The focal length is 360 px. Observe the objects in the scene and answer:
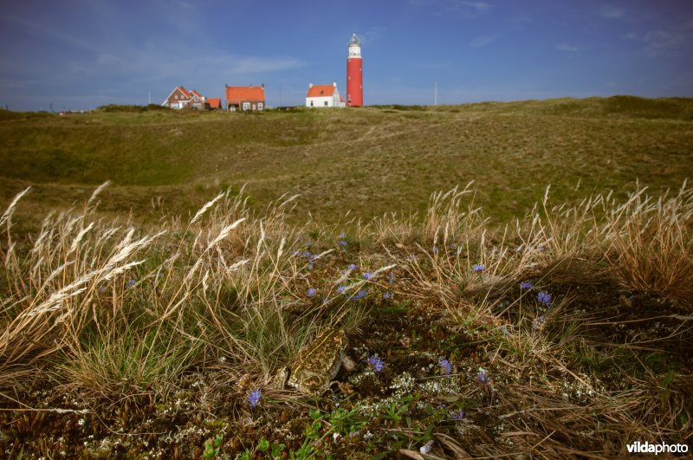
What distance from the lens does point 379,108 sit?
2630 inches

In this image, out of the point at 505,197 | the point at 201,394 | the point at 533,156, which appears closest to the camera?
the point at 201,394

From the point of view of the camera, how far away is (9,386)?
5.46 feet

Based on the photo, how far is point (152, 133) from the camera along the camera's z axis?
36.1 metres

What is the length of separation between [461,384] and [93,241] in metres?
4.52

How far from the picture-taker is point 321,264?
3.46 metres

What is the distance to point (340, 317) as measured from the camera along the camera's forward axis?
2033 millimetres

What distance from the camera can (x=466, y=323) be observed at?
2.18m

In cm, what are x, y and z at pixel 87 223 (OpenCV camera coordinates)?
(-506, -14, 705)

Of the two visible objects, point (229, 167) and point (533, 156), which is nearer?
point (533, 156)

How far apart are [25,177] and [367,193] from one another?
1087 inches

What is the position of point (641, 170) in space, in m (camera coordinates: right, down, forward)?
(12.00, -2.43, 14.65)

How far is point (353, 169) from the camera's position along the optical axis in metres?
20.2

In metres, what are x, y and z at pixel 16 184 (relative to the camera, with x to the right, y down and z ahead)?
(-14.71, -2.01, 16.06)

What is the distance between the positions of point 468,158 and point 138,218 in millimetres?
15552

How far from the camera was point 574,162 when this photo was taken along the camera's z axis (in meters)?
16.4

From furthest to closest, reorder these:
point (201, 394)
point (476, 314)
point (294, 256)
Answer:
point (294, 256)
point (476, 314)
point (201, 394)

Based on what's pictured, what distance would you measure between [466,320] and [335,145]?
91.2 ft

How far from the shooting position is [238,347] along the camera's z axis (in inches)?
75.1

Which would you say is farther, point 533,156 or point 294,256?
point 533,156

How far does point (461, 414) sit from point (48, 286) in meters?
2.49

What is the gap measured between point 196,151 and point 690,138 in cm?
3374

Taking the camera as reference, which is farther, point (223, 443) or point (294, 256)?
point (294, 256)
